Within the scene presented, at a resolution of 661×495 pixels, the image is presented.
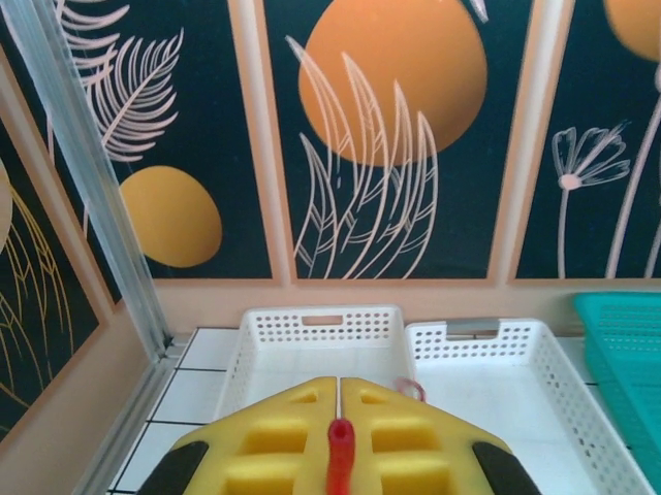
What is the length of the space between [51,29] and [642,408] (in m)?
0.822

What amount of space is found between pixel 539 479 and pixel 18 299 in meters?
0.665

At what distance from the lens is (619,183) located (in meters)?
0.551

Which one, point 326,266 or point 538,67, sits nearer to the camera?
point 538,67

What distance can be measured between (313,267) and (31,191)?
0.397m

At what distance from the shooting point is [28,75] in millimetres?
495

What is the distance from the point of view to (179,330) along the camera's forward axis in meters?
0.773

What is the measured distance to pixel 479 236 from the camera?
612 mm

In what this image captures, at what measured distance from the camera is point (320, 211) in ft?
2.013

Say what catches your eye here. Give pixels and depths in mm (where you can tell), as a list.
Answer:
- red cable (339, 454)
- teal basket (624, 320): 614 mm

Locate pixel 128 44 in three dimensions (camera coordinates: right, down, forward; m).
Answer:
(-0.252, -0.259, 0.510)

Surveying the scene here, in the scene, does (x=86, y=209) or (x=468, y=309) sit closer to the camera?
(x=86, y=209)

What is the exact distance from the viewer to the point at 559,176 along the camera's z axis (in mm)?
553

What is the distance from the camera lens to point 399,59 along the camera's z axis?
49.3 cm

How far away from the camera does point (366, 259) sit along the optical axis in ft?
2.136

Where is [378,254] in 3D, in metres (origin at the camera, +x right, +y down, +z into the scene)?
(0.079, 0.007, 0.644)

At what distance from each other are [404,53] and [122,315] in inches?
23.26
